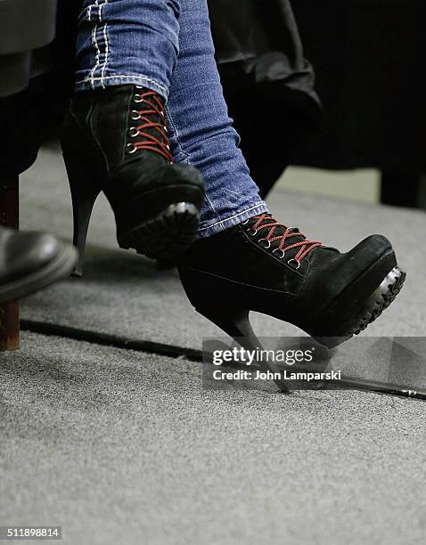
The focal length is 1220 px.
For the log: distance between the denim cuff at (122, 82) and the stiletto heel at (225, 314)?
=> Straight line: 27 centimetres.
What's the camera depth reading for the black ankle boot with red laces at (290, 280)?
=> 126 centimetres from the camera.
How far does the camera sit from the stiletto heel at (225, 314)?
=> Looks like 130 centimetres.
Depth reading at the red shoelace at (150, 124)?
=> About 121 centimetres.
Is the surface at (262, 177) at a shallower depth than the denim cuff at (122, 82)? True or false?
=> False
